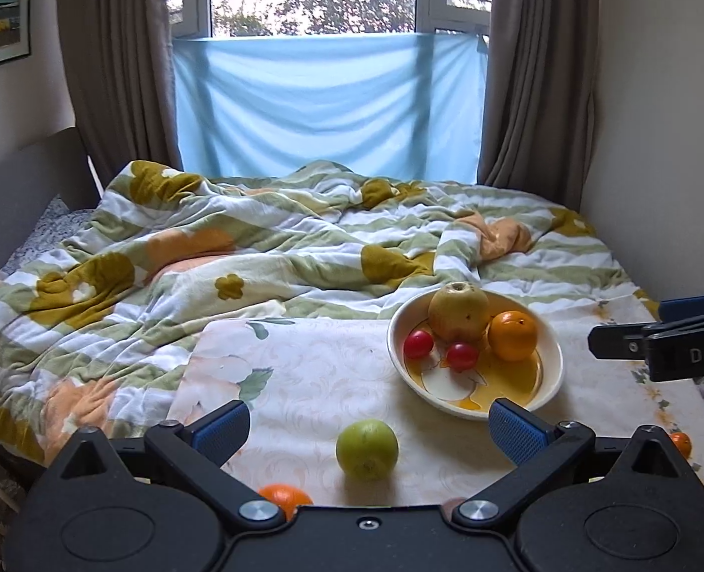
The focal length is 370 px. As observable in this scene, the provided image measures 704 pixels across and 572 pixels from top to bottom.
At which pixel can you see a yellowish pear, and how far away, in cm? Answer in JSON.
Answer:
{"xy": [459, 312], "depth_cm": 38.1}

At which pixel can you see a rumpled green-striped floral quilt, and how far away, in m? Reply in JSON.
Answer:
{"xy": [218, 248], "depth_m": 0.897}

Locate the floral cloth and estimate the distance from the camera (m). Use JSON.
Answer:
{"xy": [308, 369], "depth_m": 0.389}

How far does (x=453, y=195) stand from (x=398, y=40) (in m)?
0.686

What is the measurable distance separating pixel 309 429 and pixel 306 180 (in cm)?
104.4

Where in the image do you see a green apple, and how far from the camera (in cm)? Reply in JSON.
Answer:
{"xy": [367, 449], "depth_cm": 26.6}

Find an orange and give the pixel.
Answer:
(284,499)

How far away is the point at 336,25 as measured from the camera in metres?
1.224

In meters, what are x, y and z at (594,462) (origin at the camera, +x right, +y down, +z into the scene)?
(0.064, 0.045, 0.075)

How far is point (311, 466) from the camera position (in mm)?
295

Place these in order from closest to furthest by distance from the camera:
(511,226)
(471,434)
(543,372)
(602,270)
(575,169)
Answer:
(471,434), (543,372), (602,270), (511,226), (575,169)

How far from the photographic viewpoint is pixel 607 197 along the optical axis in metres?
1.109

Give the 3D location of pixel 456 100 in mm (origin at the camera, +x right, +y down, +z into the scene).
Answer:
(420, -780, 1373)

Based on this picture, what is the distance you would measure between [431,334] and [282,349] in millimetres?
171

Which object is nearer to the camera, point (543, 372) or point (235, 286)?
point (543, 372)

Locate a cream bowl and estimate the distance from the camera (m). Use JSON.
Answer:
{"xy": [553, 354], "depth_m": 0.361}

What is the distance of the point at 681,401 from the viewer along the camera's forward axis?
1.011 ft

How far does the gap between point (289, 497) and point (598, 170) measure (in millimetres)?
1458

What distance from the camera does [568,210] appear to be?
45.37 inches

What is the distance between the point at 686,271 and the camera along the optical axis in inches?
28.56

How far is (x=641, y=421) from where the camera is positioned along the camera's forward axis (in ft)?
0.992

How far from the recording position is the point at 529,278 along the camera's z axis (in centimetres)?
85.3

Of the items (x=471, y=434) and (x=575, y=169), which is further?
(x=575, y=169)
